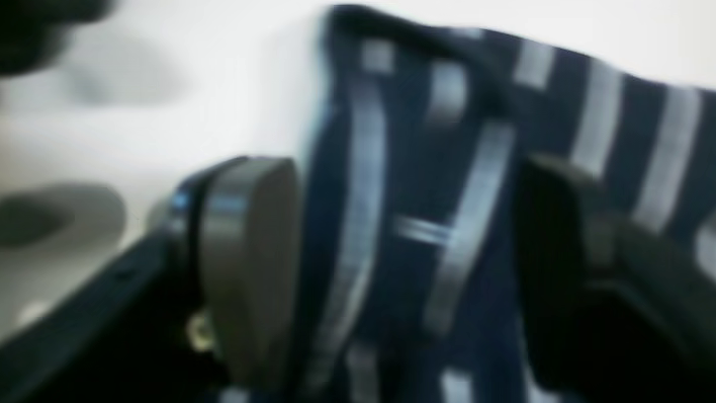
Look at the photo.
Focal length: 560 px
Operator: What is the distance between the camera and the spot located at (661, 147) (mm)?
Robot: ~208 millimetres
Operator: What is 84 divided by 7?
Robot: 12
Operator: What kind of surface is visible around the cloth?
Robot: It is a plain, pale surface that looks white or off-white.
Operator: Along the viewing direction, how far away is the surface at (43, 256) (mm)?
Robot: ~206 millimetres
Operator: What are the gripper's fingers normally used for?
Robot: They are used for grasping and holding objects.
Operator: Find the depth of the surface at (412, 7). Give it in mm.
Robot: ~216 millimetres
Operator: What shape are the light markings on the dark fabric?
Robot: Long, narrow stripes
